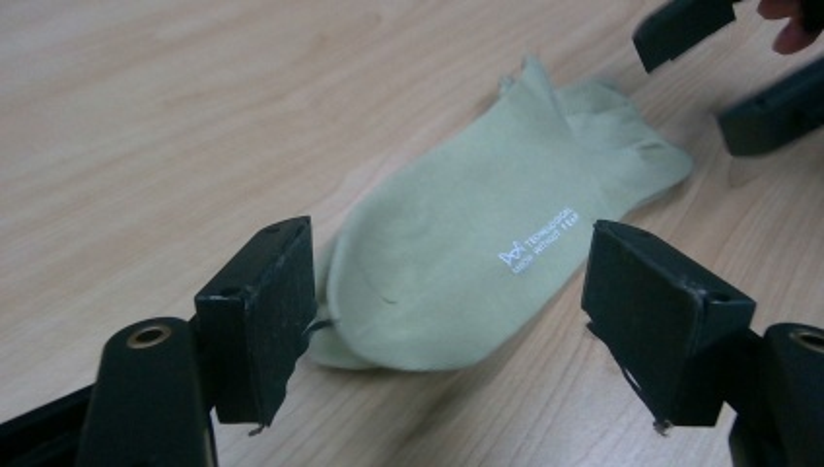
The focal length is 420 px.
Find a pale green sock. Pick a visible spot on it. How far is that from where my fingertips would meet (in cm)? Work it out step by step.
Where the fingertips would meet: at (448, 261), depth: about 11.4 cm
Pale green sock: at (459, 248), depth: about 16.3 cm
Ahead = object depth - fingertip depth = 16.3 - 11.4 = 4.9 cm
Right of the fingertips: about 0.9 cm
Down from the fingertips: about -0.2 cm
Distance = sqrt(ahead^2 + right^2 + down^2) = sqrt(4.9^2 + 0.9^2 + (-0.2)^2) = 5.0 cm
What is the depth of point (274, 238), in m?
0.09
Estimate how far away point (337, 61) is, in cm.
24.1
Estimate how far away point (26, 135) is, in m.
0.19
